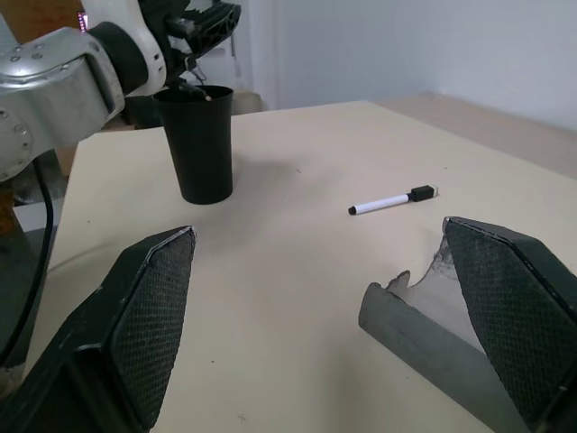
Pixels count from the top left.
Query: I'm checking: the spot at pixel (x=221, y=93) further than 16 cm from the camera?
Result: yes
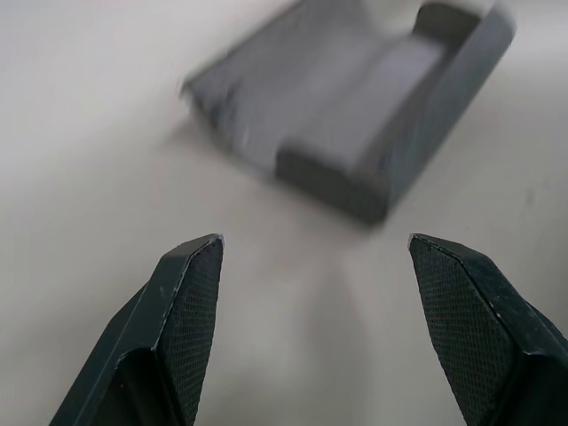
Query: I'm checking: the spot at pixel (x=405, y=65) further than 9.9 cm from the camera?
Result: yes
